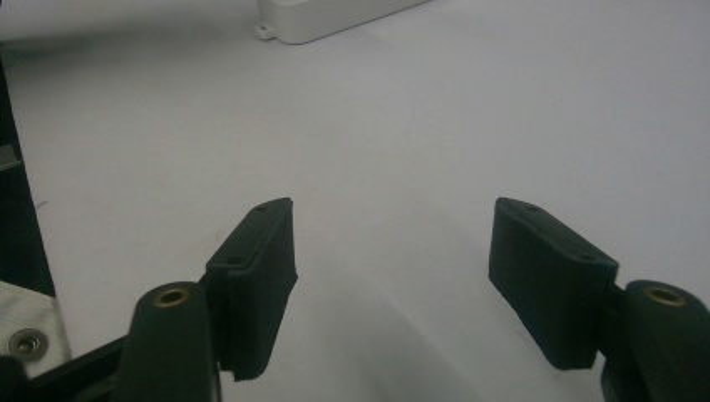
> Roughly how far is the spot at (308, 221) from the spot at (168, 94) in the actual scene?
Estimated: 16.1 cm.
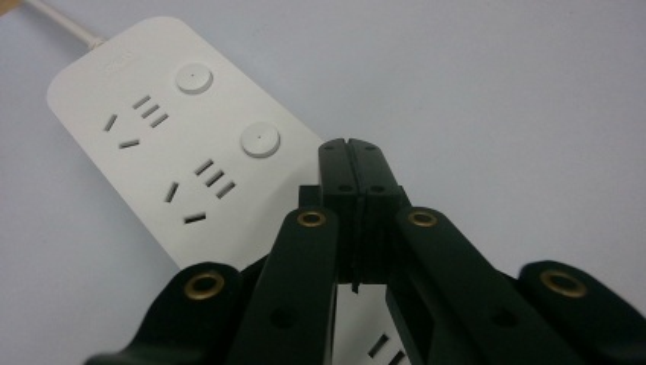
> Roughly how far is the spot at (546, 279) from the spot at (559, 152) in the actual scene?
Estimated: 12.5 cm.
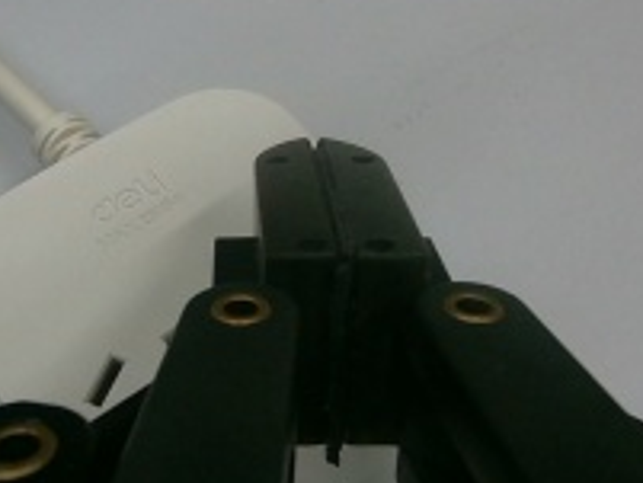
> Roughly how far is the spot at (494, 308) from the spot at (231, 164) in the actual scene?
Estimated: 5.9 cm.
